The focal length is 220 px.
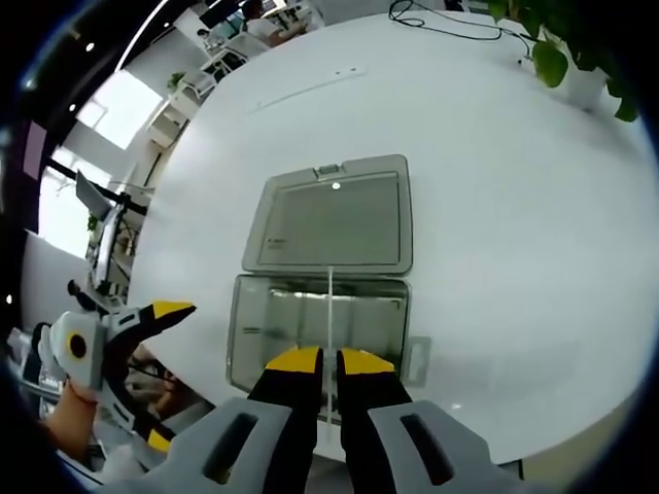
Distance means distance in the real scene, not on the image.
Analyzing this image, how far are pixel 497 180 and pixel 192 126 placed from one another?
3.102 feet

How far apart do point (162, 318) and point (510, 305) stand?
321mm

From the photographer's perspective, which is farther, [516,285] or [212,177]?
[212,177]

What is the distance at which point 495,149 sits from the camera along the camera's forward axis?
0.570 feet

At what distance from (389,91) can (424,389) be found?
1.252ft

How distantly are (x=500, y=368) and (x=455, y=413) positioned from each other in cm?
5.4

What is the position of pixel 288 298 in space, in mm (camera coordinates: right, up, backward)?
(-43, -49, -222)

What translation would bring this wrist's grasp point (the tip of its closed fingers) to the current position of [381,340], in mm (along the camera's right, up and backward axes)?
(40, -14, -49)

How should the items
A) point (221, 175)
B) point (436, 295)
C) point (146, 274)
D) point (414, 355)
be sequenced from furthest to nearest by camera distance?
point (146, 274) → point (221, 175) → point (436, 295) → point (414, 355)

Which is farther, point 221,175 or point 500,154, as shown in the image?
point 221,175

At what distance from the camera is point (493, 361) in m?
0.129

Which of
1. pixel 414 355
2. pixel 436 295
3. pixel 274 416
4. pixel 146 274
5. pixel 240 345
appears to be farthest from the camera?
pixel 146 274

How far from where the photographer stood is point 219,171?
14.57 inches

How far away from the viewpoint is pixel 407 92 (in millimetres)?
246

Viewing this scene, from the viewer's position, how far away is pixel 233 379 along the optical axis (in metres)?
0.173

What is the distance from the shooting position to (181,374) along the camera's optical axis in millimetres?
269

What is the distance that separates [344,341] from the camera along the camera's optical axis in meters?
0.187

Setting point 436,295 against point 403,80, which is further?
point 403,80

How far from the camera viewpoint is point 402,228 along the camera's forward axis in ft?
0.549

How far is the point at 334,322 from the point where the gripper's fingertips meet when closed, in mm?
71

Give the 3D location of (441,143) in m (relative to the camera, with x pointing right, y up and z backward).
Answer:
(0.126, 0.124, -0.204)

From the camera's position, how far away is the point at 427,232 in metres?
0.187

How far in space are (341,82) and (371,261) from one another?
347 mm

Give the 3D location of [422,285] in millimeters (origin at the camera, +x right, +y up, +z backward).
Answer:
(80, -29, -176)

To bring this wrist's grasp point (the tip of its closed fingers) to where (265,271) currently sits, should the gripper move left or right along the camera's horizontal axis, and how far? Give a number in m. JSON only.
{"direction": "left", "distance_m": 0.066}

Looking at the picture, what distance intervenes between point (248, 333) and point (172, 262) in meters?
0.286

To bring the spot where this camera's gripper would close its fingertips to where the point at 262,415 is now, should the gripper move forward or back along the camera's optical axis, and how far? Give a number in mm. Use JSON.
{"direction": "back", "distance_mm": 73}
